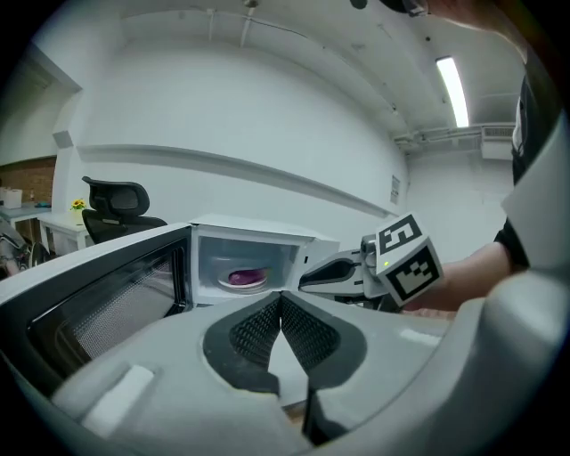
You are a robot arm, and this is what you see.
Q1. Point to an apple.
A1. This photo doesn't show any apple.

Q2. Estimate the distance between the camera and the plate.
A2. 14.6 in

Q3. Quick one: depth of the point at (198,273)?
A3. 13.0 in

